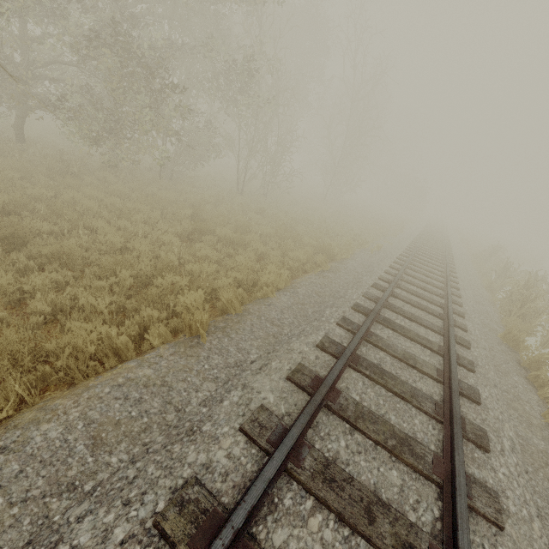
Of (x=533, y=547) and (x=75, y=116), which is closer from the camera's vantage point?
(x=533, y=547)

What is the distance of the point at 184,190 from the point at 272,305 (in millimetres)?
9885

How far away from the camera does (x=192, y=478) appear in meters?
2.24

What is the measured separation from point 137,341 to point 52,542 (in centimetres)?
259

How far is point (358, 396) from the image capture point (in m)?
3.70

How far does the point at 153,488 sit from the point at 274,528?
39.0 inches

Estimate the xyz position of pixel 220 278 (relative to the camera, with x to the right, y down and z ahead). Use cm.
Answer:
(-125, 9, 640)

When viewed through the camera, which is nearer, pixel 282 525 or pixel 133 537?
pixel 133 537

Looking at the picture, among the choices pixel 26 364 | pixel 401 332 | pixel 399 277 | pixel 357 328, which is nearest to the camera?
pixel 26 364

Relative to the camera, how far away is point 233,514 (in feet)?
6.40

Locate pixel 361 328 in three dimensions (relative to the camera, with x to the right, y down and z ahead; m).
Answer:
(1.56, 0.96, 4.93)

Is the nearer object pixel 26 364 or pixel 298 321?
pixel 26 364

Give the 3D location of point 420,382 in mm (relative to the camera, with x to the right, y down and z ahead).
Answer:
(2339, 1722, 4391)

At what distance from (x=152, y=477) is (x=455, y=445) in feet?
10.4

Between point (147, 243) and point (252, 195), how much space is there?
1097cm

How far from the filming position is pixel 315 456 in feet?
8.86

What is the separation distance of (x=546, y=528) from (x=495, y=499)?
2.48ft

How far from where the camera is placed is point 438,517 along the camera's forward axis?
258 centimetres

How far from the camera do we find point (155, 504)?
2066 millimetres

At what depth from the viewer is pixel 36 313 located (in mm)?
4000

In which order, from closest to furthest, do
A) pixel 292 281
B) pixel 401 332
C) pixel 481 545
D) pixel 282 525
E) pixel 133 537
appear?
pixel 133 537
pixel 282 525
pixel 481 545
pixel 401 332
pixel 292 281

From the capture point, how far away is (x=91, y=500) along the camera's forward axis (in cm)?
206

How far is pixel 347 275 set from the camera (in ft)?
27.8
